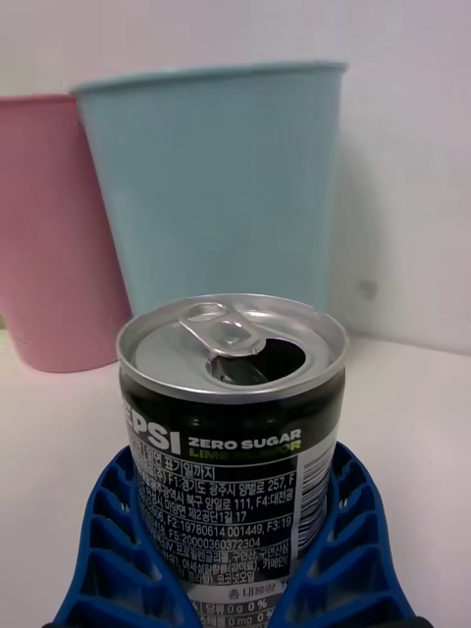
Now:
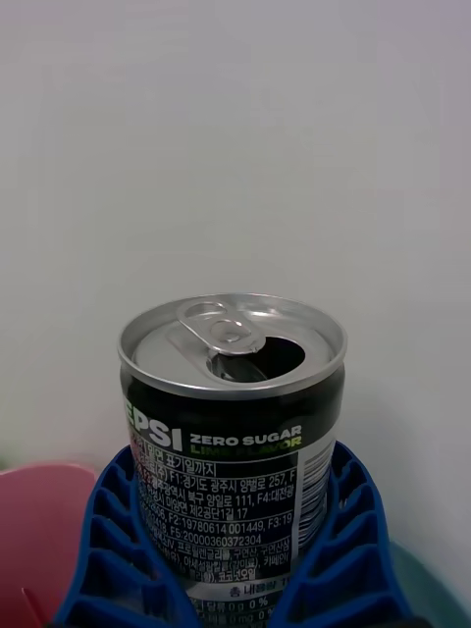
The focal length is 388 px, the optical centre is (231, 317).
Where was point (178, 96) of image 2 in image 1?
out of view
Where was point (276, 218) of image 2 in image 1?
out of view
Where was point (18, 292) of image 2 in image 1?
out of view
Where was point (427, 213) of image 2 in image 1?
out of view
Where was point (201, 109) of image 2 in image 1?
out of view
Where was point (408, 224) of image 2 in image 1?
out of view
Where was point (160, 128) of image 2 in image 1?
out of view
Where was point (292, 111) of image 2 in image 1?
out of view
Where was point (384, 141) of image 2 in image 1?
out of view
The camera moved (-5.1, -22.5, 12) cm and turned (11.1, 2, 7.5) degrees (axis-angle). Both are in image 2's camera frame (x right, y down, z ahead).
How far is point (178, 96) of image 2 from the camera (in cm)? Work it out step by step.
Match in image 1: out of view, so can't triangulate
Depth by eye ~ 21.0 cm
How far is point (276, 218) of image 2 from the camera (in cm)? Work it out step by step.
Match in image 1: out of view, so can't triangulate
Depth by eye ~ 21.0 cm
